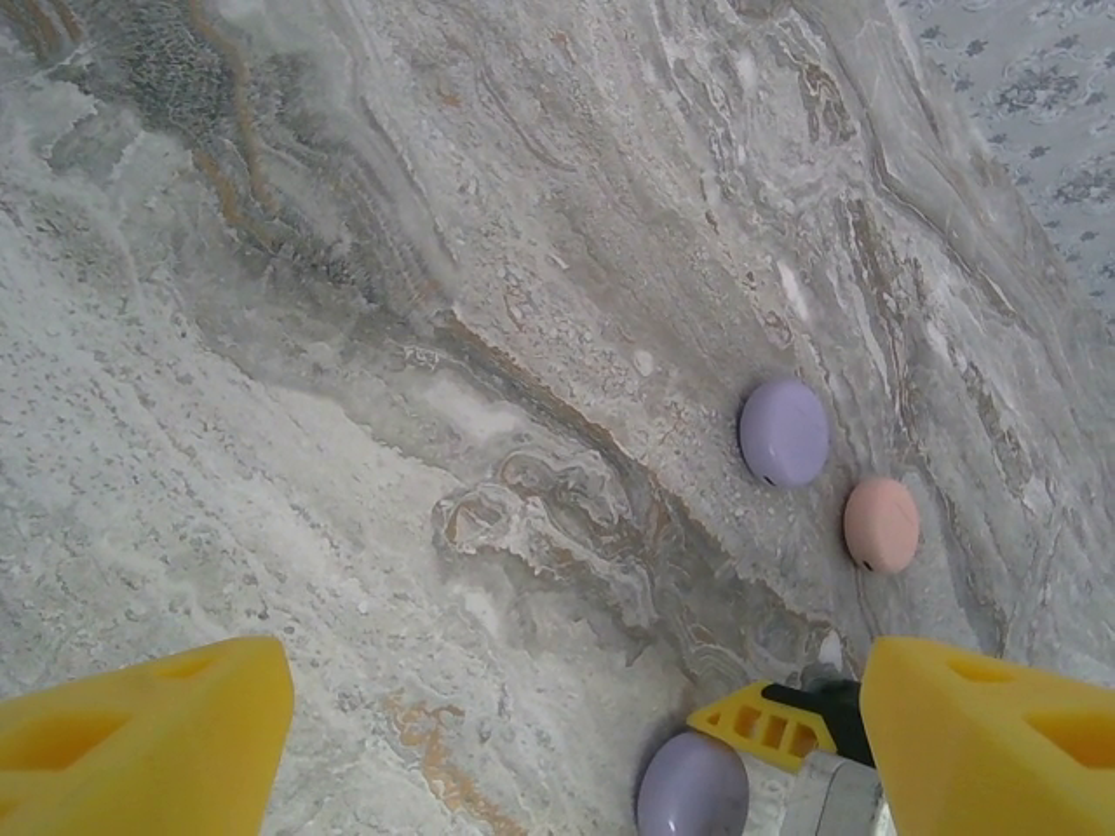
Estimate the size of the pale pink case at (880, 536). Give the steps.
Real size ≈ 4.7 cm
Endpoints: (880, 476), (880, 572)
Size in the image = 572 - 476 = 96 px
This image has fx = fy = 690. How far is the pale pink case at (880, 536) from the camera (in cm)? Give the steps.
Distance from the camera = focal length * real size / size in the image = 690 * 4.7 / 96 = 33.8 cm
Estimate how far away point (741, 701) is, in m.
0.26
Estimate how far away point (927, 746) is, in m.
0.07
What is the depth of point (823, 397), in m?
0.34
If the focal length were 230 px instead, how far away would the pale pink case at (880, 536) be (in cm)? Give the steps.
Distance from the camera = focal length * real size / size in the image = 230 * 4.7 / 96 = 11.3 cm
